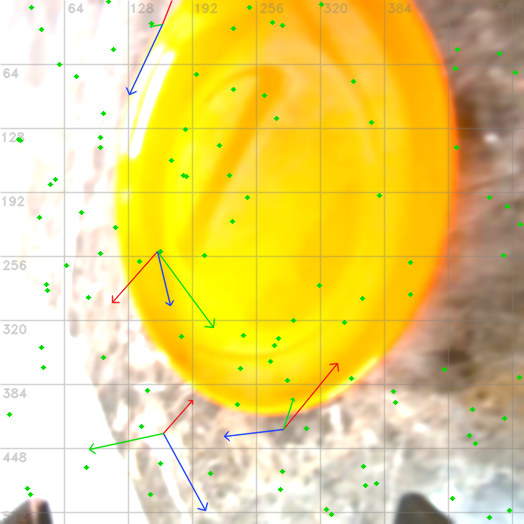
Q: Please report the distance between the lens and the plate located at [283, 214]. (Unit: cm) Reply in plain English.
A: I'd say 13.6 cm.
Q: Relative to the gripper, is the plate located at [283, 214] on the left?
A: No.
